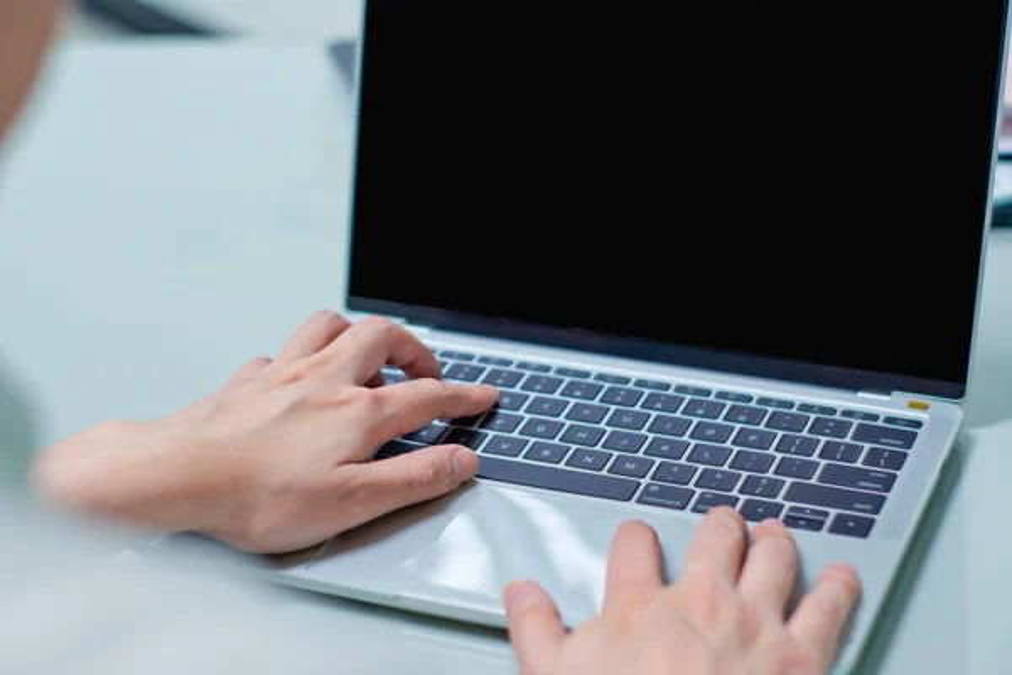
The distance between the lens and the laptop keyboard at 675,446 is 86.0 cm.
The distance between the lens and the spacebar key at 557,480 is 84.1 cm.
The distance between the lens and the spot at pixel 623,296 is 95.6 cm.
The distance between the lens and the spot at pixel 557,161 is 96.5 cm.
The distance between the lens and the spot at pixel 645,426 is 88.1 cm.
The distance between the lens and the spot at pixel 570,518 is 81.2 cm.
